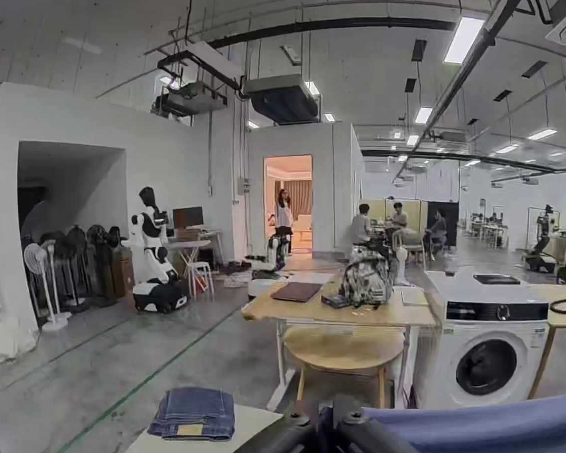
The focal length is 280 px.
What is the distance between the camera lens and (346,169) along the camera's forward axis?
595.4cm

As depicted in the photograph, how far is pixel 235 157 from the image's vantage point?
19.694 ft

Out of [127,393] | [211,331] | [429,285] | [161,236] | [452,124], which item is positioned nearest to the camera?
[429,285]

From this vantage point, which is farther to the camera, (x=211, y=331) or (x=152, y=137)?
(x=152, y=137)

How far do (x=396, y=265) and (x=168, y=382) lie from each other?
7.449ft

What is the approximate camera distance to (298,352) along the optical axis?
1.508m

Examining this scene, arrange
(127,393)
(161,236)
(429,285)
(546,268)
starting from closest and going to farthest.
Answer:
(429,285) → (127,393) → (161,236) → (546,268)

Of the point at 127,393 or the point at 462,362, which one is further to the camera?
the point at 127,393

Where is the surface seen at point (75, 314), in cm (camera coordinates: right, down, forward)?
(-294.5, 106.6, 318.0)

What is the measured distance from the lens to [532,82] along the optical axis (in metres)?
5.187

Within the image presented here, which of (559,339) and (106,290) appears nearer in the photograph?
(559,339)

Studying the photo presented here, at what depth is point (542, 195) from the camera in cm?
558.5

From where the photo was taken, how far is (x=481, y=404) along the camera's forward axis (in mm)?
1001

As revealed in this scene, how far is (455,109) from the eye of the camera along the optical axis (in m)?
7.375

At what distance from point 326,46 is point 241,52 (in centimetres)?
205.1

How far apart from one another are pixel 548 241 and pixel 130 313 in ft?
25.555

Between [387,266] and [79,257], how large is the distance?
15.177 ft

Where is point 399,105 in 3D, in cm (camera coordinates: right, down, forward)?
(351.0, -394.8, 801.8)

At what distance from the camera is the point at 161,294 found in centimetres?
316.7

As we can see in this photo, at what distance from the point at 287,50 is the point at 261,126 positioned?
6.651 feet

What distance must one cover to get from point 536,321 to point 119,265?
492.0 cm

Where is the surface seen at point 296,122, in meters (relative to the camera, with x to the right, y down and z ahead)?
(0.259, -2.346, 6.162)

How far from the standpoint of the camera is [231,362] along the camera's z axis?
83.70 inches
